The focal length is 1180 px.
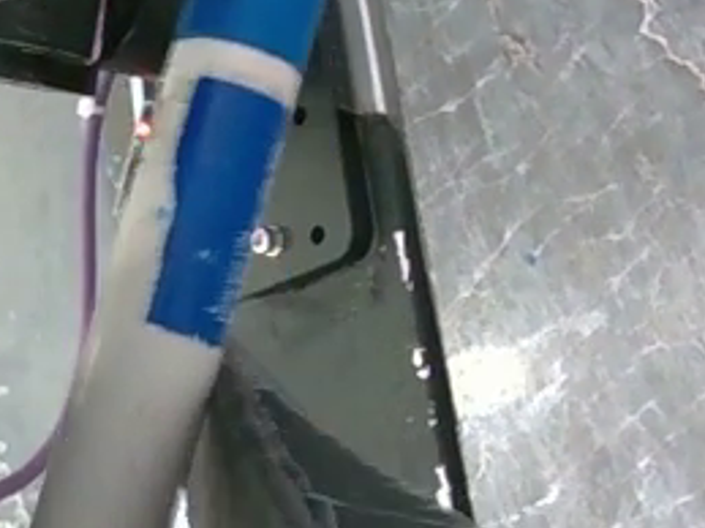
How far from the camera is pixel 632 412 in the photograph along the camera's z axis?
303 mm

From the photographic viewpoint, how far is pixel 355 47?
37.9 centimetres

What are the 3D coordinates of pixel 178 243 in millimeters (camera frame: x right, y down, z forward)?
(-19, -2, 123)

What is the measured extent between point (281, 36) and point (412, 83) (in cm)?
23.5

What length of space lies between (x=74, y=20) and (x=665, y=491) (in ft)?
0.613

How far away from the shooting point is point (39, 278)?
503mm

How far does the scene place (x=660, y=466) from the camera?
0.298 metres

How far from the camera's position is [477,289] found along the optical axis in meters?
0.338

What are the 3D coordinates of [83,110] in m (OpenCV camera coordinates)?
(-0.114, -0.065, 0.484)

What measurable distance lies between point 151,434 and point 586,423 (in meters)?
0.205

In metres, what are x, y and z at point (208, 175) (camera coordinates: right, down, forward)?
(-0.016, -0.009, 0.125)

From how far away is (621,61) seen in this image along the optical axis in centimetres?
31.3

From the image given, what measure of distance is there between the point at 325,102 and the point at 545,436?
125 millimetres

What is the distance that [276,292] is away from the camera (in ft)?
1.285

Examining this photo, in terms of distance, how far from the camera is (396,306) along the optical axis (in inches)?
14.11

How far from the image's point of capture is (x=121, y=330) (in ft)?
0.402
